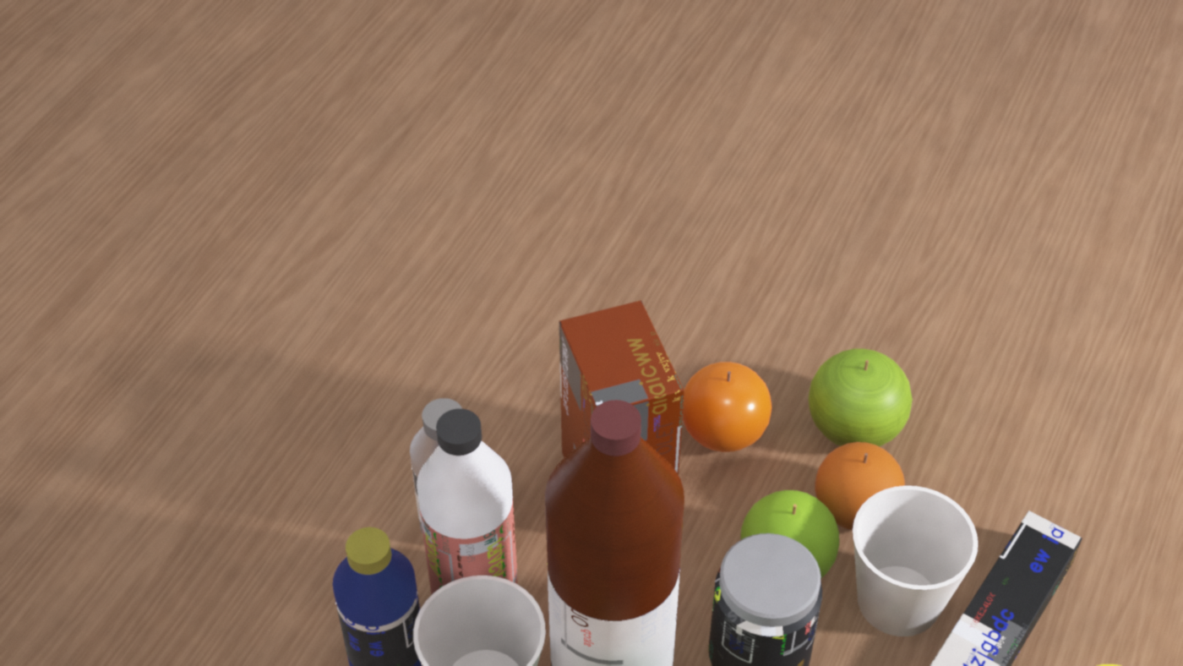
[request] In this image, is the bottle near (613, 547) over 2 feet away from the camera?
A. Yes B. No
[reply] A
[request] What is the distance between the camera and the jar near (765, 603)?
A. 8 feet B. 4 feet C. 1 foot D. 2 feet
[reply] B
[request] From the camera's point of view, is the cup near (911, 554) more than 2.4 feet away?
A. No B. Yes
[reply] B
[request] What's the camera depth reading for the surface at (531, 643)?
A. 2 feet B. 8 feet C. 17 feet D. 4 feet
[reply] D
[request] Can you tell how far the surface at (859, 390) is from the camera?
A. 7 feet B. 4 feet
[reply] B
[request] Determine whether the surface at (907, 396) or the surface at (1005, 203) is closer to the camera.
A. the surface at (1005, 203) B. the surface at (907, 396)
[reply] B
